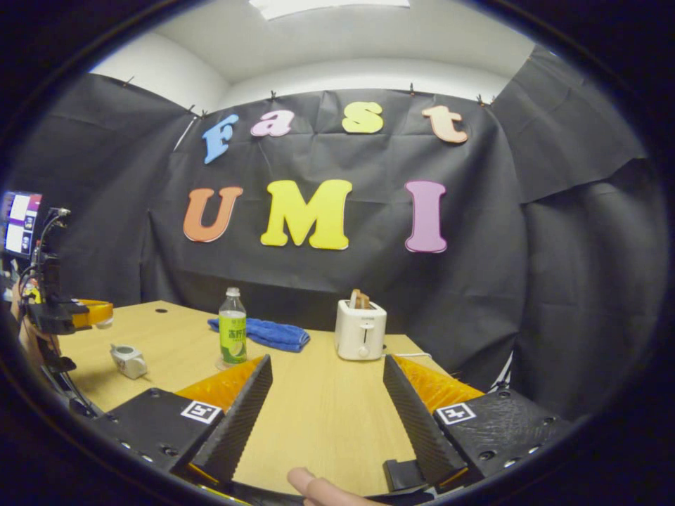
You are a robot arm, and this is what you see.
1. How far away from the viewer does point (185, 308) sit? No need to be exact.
85 centimeters
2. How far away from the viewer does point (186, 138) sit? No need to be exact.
115 centimeters
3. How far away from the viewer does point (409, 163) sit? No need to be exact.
83 centimeters
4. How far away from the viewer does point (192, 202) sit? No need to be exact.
100 centimeters
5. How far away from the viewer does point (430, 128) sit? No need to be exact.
83 centimeters
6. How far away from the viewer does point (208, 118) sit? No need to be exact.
116 centimeters
